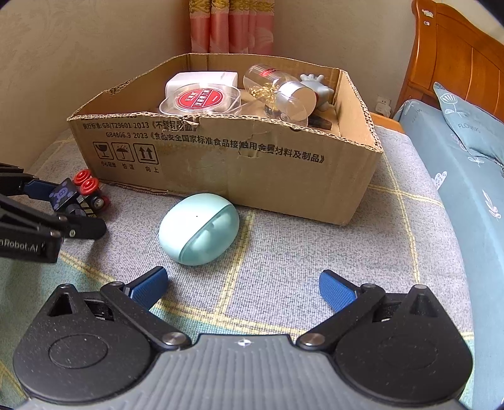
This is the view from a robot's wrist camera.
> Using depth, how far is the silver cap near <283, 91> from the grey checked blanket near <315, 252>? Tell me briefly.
About 15.4 cm.
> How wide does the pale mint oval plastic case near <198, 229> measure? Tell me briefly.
Approximately 5.6 cm.
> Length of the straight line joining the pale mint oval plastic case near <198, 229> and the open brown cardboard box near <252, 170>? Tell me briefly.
I get 5.1 cm.
